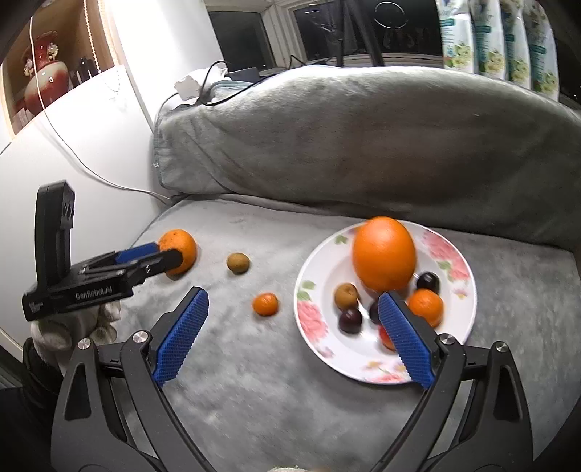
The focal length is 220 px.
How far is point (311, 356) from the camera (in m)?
0.188
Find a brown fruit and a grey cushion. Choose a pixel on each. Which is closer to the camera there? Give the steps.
Brown fruit: pixel (238, 262), depth ≈ 28.0 cm
Grey cushion: pixel (345, 145), depth ≈ 23.7 cm
Depths: 23.7 < 28.0
Answer: grey cushion
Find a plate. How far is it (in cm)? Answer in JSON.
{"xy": [316, 320], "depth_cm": 19.5}
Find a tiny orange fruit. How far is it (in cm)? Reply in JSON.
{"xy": [266, 304], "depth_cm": 22.6}
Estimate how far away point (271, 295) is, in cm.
23.5
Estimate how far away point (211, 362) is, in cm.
20.1
